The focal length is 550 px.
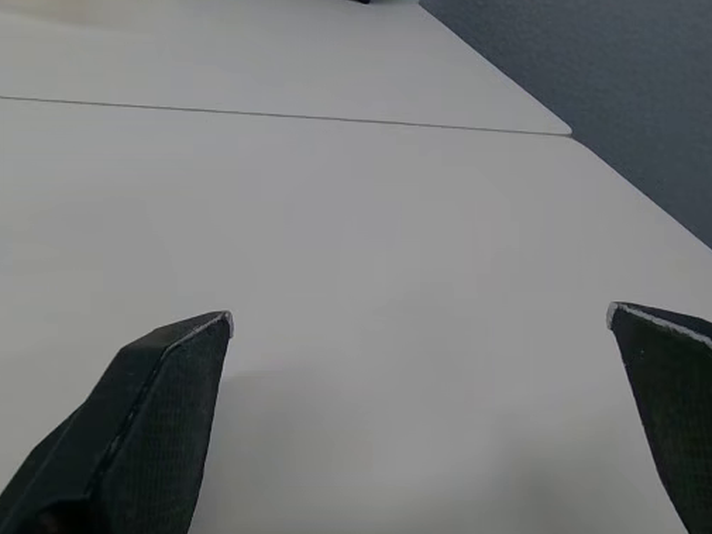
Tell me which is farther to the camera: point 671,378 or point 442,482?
point 442,482

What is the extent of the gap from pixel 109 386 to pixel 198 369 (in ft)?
0.054

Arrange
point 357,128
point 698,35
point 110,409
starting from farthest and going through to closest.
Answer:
point 698,35, point 357,128, point 110,409

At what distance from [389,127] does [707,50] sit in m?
0.302

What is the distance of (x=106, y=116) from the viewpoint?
0.202m

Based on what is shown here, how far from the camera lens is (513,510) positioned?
111 millimetres

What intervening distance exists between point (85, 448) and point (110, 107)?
17.6 centimetres

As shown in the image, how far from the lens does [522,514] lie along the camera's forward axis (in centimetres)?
11.0

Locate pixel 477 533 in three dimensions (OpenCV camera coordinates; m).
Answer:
(0.024, 0.053, 0.108)

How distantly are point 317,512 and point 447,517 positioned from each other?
0.027 metres

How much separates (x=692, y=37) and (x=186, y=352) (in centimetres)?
47.2

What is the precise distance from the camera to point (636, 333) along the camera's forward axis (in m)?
0.092

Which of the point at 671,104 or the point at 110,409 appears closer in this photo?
the point at 110,409

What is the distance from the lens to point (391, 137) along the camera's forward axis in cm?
25.2

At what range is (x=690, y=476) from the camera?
7.6 centimetres

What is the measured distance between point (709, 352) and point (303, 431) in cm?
7.6

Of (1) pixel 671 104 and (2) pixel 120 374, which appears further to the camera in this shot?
(1) pixel 671 104

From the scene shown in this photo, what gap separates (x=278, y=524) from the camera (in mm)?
99

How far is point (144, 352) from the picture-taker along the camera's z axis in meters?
0.077

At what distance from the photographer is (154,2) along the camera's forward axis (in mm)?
311

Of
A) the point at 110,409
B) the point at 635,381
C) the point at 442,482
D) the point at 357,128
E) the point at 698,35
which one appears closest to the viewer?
the point at 110,409

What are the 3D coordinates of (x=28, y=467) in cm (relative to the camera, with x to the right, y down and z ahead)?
(-3.6, 2.2, 6.2)

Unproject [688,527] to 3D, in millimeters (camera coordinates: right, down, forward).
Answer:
(48, 38, 76)
